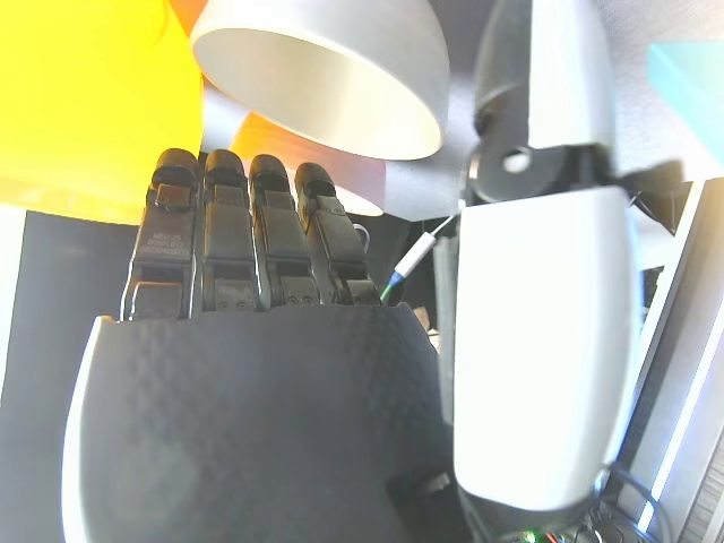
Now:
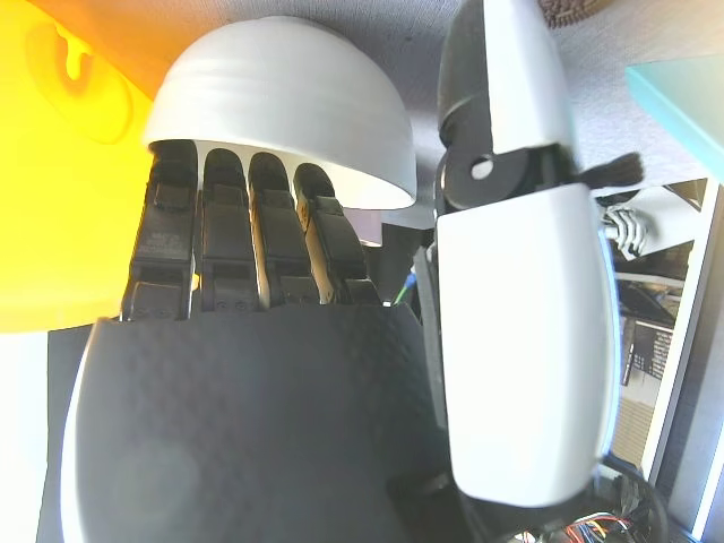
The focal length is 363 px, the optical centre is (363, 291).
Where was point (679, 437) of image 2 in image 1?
[635, 434]
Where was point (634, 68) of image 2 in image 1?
[657, 46]
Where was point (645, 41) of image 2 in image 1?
[672, 17]
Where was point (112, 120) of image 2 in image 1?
[149, 24]
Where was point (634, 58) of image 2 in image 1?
[658, 35]
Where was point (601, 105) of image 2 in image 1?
[618, 85]
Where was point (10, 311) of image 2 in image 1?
[26, 187]
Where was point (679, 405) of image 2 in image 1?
[639, 405]
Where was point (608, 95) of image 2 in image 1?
[626, 74]
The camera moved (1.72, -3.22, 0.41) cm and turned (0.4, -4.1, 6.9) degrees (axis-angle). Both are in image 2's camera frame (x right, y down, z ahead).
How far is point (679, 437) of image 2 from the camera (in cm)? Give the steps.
Match in image 1: (635, 434)
Lens distortion: too large to triangulate
Depth by eye ≈ 38.8 cm
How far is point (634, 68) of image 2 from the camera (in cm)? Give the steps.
Match in image 1: (657, 46)
Lens distortion: too large to triangulate
Depth by eye ≈ 13.1 cm
